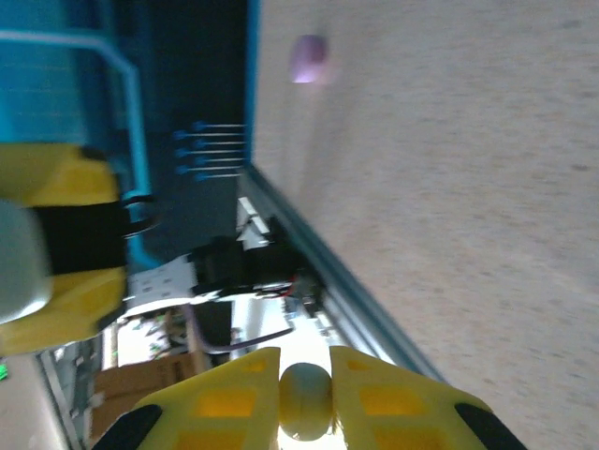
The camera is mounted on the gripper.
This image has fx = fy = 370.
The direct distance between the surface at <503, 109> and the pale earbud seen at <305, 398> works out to 0.225m.
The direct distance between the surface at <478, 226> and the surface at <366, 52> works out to 0.203m.
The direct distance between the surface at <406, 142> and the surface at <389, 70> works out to 0.068m.
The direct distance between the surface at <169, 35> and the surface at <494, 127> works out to 0.610m.
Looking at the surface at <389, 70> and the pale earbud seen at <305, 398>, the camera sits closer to the pale earbud seen at <305, 398>.
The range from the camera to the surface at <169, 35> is 0.644m.
